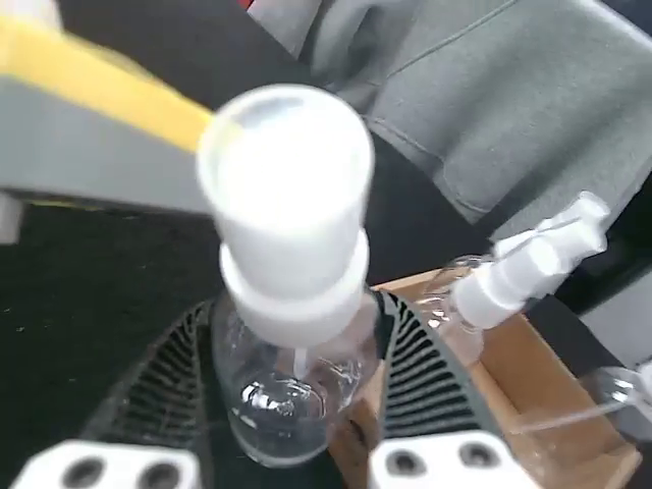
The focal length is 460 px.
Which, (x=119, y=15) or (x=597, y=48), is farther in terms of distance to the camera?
(x=597, y=48)

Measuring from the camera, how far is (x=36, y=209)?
10.32 inches

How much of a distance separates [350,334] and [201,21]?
476 millimetres

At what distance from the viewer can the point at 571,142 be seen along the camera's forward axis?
1.858 feet

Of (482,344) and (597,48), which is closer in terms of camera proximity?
(482,344)

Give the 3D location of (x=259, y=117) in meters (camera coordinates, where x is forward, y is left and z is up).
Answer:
(0.071, 0.009, 0.019)

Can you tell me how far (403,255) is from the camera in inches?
14.60

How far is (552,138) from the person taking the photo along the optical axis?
1.882 ft

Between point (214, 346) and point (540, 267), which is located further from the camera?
point (540, 267)

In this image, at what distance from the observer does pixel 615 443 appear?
0.258 meters

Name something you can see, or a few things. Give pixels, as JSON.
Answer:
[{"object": "clear bottle", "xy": [290, 413]}]

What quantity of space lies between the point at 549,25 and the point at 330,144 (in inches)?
22.63

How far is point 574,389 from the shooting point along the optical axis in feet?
0.913

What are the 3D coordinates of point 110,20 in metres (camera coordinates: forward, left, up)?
(0.422, 0.190, 0.198)

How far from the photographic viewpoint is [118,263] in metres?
0.261

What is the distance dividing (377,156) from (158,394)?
1.289ft

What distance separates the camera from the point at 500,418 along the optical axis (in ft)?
0.979
